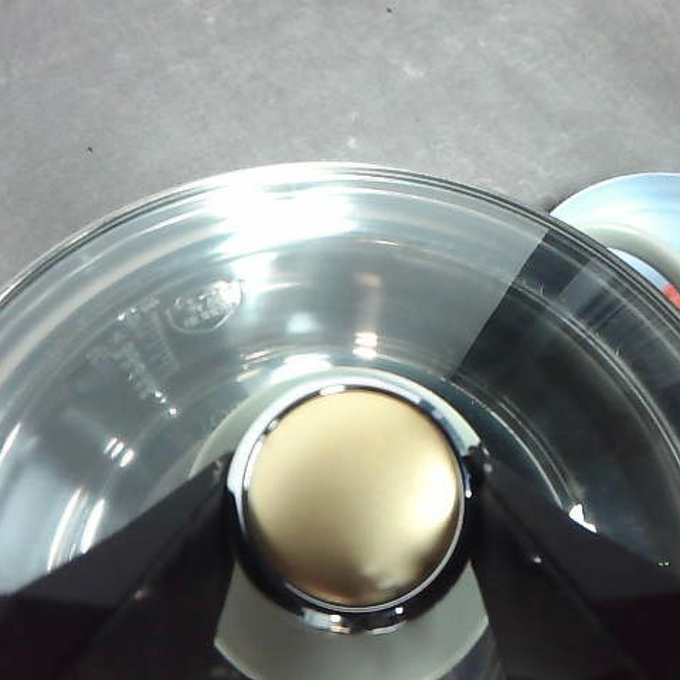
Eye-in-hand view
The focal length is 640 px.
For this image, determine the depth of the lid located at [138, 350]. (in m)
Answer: About 0.211 m
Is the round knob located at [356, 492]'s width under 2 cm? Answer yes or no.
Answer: No
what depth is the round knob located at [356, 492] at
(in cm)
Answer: About 11.4 cm
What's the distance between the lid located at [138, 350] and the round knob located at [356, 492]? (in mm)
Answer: About 123 mm
